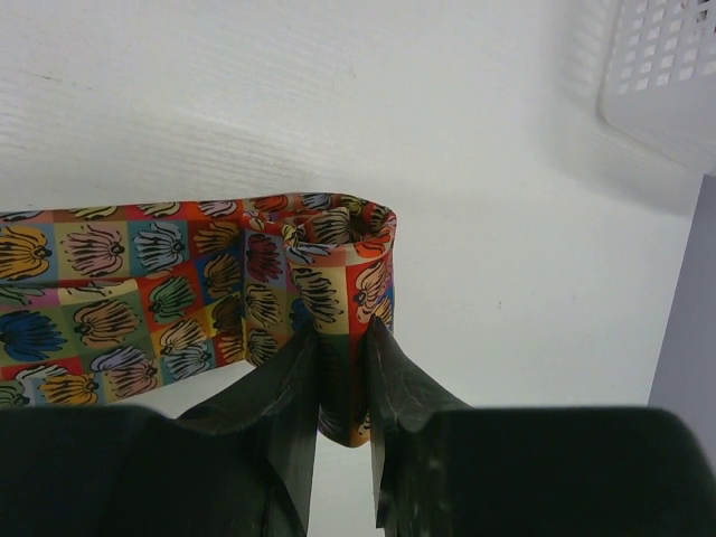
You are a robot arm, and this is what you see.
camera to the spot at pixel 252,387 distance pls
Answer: approx. 8.7cm
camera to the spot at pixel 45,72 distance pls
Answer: approx. 14.0cm
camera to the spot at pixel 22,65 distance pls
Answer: approx. 13.7cm
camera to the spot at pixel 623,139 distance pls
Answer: approx. 34.4cm
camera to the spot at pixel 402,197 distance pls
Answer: approx. 23.2cm
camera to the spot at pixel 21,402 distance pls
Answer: approx. 14.3cm
